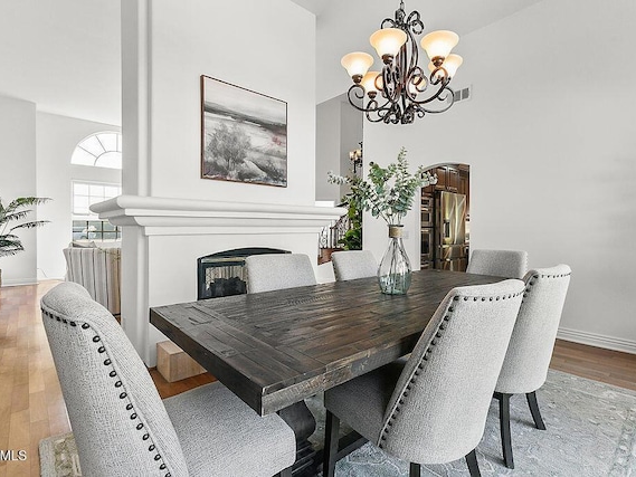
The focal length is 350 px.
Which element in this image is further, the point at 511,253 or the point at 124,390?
the point at 511,253

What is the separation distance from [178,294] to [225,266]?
476 mm

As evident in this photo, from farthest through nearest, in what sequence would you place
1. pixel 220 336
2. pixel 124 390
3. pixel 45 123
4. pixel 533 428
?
1. pixel 45 123
2. pixel 533 428
3. pixel 220 336
4. pixel 124 390

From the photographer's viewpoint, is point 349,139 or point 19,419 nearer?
point 19,419

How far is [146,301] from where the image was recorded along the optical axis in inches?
110

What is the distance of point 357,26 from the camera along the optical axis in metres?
3.96

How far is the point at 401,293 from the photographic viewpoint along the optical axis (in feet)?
6.34

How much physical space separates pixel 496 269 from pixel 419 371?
215 centimetres

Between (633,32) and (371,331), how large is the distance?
12.4 feet

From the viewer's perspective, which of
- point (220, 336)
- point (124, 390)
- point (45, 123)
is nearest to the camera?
point (124, 390)

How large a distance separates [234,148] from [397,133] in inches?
103

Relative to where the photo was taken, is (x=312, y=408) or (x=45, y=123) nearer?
(x=312, y=408)

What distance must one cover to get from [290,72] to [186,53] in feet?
3.68

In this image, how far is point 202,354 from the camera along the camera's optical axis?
1101 mm

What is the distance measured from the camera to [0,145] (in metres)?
6.41

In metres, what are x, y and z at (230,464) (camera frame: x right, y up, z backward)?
(-0.23, -0.61, -0.95)

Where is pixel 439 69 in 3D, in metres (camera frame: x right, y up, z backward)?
(0.83, 1.15, -2.35)

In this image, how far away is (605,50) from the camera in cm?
312

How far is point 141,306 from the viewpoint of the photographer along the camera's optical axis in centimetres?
281

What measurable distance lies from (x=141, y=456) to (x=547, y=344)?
5.42 feet

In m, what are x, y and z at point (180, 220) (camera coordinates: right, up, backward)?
(-1.08, 0.14, -2.81)

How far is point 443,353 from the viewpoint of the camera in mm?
1007

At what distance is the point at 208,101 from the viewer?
306cm
